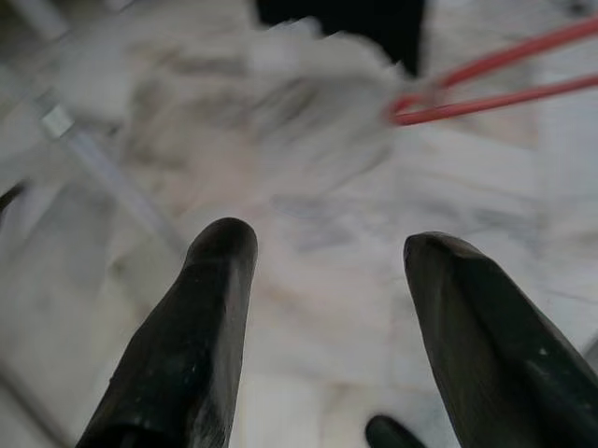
The camera's distance to the spot at column 242, row 169 comes out to 32.5 inches.
The camera depth at the spot at column 89, row 270 is 31.0 inches.
Relative to the camera, the spot at column 565, row 129 sits at a depth of 31.8 inches.
The spot at column 242, row 169 and the spot at column 67, row 395 are 22.5 inches apart.
The camera depth at the spot at column 291, row 62 is 36.2 inches.
Relative to the camera, the spot at column 67, row 395 sits at a depth of 28.9 inches.
Depth-wise, of the spot at column 313, row 270 and the spot at column 401, row 424, the nearer is the spot at column 401, row 424.
